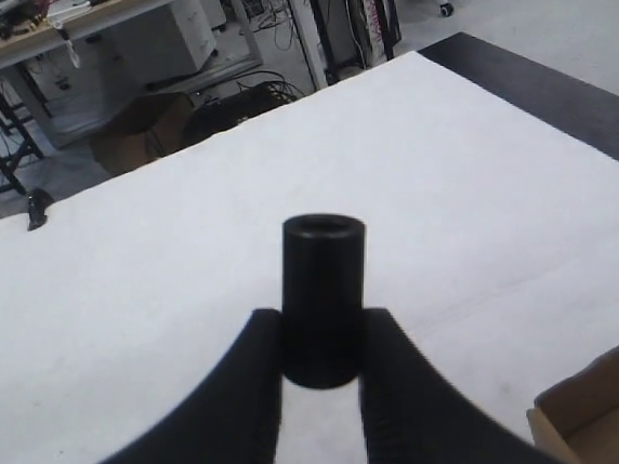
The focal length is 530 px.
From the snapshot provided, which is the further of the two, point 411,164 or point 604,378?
point 411,164

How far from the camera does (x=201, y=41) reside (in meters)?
3.104

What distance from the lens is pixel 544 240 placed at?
0.382 meters

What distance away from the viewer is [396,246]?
423 mm

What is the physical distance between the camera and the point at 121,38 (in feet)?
9.821

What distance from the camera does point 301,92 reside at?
2.363 metres

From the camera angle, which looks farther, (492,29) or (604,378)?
(492,29)

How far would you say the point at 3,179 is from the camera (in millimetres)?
2608

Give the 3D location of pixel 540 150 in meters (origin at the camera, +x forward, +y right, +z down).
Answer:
(0.459, 0.203, -0.071)

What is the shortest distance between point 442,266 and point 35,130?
3.176 m

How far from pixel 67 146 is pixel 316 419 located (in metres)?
2.808

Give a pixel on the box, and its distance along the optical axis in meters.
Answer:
(613, 410), 0.282 meters

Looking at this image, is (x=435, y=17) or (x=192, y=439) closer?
(x=192, y=439)

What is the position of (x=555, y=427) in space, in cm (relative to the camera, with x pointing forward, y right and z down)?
(27.4, 12.5, 9.9)

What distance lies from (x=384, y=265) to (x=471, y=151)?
15.7 cm

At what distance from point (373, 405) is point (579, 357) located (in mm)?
255

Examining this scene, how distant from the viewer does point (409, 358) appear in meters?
0.095

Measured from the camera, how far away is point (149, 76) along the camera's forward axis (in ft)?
10.201

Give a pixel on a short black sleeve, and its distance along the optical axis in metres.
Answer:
[323,280], 0.104 metres
